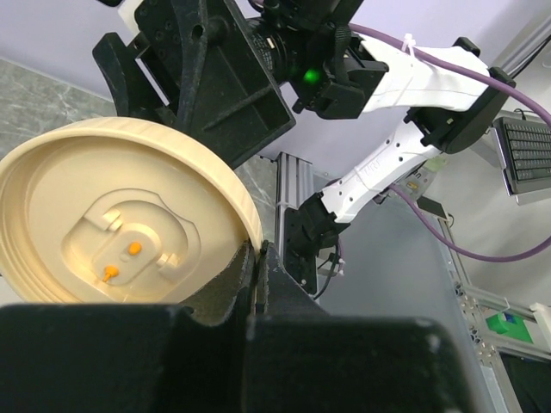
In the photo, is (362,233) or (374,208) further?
(374,208)

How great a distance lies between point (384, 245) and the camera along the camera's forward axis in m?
0.84

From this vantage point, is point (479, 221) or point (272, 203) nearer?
point (272, 203)

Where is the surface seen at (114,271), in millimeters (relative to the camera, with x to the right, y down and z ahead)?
(-75, 29, 156)

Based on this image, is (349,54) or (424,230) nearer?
(349,54)

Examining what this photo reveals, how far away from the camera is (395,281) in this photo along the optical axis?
781 mm

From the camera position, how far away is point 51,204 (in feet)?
0.46

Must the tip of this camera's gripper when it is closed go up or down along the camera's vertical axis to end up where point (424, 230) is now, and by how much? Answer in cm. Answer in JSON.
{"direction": "down", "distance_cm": 4.5}

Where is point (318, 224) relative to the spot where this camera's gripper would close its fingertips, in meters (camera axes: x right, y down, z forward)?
(0.084, 0.009, 0.442)

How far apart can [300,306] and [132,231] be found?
9.5 cm

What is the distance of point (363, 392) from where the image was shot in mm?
29

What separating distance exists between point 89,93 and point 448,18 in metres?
0.74

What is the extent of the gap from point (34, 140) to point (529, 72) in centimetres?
95.9

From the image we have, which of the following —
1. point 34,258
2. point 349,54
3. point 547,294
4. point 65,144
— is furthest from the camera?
point 547,294

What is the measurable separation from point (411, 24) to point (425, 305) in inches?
23.78

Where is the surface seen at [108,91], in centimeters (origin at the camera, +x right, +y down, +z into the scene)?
(-37.8, -26.6, 75.9)

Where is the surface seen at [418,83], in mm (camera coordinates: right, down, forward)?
(152, -132, 353)

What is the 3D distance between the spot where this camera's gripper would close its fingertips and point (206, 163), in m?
0.05

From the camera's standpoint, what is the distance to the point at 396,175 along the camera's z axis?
0.53m

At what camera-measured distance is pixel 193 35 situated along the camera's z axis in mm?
160

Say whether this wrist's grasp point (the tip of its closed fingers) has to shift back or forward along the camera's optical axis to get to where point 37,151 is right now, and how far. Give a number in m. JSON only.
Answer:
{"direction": "back", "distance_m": 0.023}

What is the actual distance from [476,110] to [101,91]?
2.452ft

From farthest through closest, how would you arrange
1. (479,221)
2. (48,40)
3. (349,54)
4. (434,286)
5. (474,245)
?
1. (474,245)
2. (479,221)
3. (434,286)
4. (48,40)
5. (349,54)

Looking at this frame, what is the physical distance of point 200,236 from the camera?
0.15m

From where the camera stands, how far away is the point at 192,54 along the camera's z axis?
15.7 cm

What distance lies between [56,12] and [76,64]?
0.331ft

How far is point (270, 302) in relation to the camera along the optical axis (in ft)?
0.27
